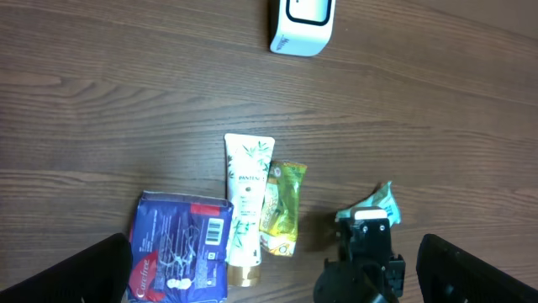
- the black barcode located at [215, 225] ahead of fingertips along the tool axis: 20 centimeters
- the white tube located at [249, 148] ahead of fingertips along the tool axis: 30 centimeters
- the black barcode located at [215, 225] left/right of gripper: Left
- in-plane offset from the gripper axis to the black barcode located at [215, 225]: Left by 7 centimeters / down by 17 centimeters
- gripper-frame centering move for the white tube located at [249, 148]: Left by 3 centimeters / down by 10 centimeters
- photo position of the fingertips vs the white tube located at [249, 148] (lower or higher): Lower
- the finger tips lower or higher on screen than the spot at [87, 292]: Higher
